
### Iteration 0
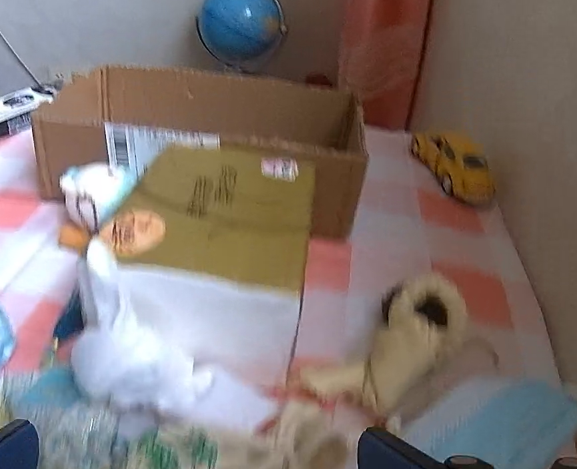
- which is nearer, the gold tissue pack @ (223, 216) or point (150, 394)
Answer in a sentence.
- It's point (150, 394).
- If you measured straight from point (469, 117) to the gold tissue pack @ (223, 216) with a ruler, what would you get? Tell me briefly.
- Looks like 44.4 cm.
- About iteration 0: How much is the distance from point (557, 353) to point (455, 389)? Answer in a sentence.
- It comes to 13.2 cm.

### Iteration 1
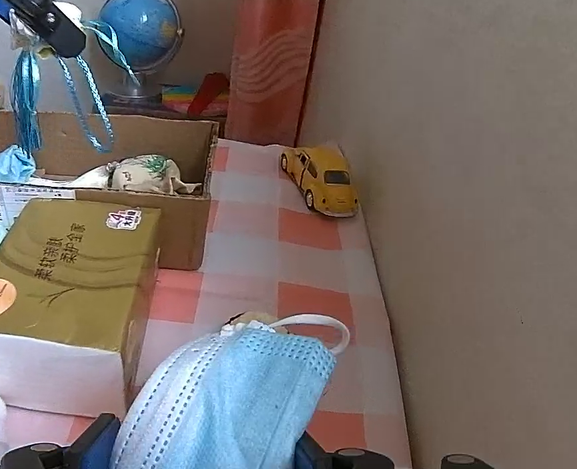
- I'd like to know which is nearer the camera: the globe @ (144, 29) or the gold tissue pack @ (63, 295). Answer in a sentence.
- The gold tissue pack is nearer the lens.

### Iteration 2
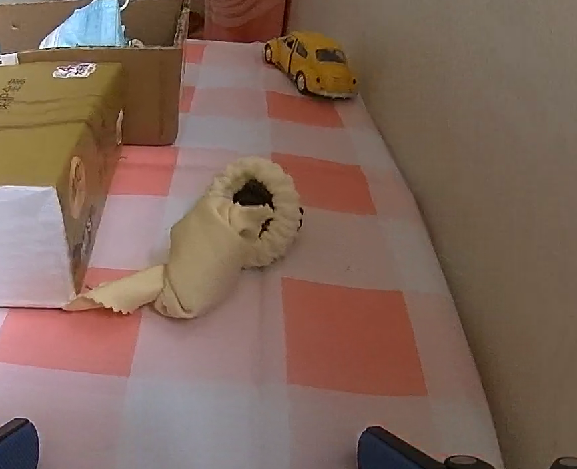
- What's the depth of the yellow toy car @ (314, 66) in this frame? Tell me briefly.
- 39.4 cm.
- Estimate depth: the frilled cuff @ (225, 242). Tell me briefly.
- Maybe 17.7 cm.
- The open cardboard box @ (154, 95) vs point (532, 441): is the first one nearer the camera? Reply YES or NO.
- NO.
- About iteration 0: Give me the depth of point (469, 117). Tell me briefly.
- 57.2 cm.
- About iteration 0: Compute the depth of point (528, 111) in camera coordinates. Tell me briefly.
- 39.7 cm from the camera.

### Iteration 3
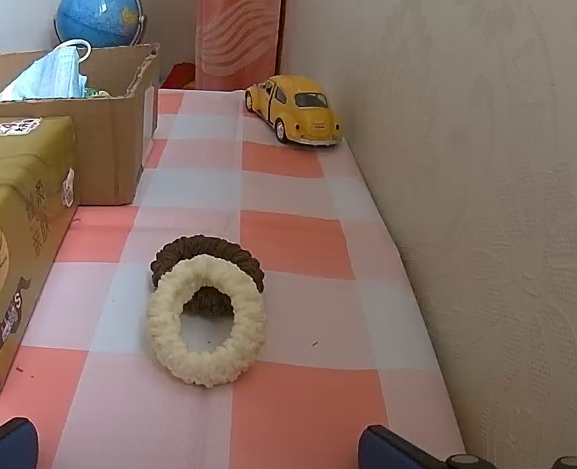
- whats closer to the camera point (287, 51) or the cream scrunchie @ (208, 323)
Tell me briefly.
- Looks like the cream scrunchie @ (208, 323).
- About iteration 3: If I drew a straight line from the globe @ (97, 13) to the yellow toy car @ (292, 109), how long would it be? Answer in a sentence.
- I get 80.8 cm.
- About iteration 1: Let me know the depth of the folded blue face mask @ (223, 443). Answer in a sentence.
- It's roughly 11.1 cm from the lens.
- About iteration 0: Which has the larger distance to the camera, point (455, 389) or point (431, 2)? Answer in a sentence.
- Point (431, 2) is more distant.
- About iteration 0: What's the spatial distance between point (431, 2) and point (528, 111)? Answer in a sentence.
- It's about 54.3 cm.
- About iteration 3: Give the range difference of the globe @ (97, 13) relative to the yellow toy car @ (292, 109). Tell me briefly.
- 58.0 cm behind.
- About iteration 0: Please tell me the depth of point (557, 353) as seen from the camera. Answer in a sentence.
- Point (557, 353) sits about 28.1 cm away.
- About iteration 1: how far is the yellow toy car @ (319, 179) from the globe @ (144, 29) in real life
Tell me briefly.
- Close to 80.0 cm.
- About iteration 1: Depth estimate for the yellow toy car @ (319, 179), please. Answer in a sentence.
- The yellow toy car @ (319, 179) sits about 47.0 cm away.
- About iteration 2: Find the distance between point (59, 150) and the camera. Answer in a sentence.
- I'd say 16.4 cm.
